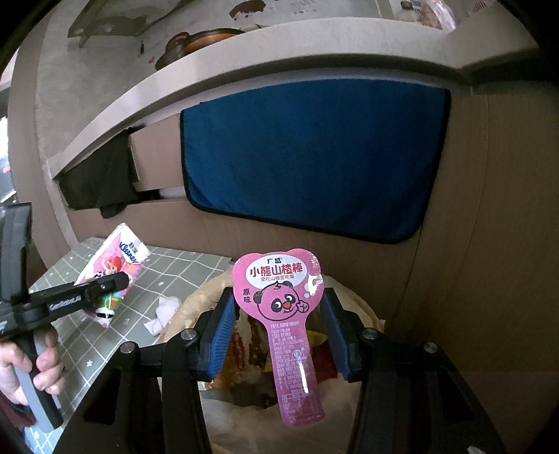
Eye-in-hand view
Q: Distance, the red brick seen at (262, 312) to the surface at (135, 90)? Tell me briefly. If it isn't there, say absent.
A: absent
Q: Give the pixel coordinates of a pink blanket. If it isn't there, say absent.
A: absent
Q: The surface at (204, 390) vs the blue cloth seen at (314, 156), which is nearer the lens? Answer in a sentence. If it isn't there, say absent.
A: For the surface at (204, 390) versus the blue cloth seen at (314, 156), closer to the camera is the surface at (204, 390).
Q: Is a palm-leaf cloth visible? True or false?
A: false
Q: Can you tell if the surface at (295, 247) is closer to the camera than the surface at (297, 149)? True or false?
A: false
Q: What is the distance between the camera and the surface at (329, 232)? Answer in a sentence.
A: As far as I can tell, the surface at (329, 232) is 11.8 in from the camera.
